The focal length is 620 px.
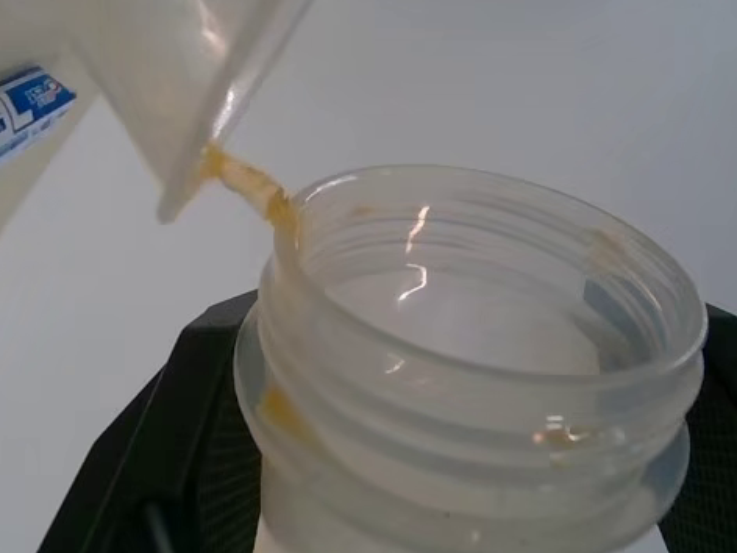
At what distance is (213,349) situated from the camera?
0.072 m

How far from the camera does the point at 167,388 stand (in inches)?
2.65

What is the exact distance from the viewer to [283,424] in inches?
2.65

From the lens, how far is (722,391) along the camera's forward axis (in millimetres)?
71

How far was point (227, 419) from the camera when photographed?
6.7 cm

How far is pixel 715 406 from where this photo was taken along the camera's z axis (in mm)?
71

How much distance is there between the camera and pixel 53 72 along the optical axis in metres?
0.452

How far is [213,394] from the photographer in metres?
0.066
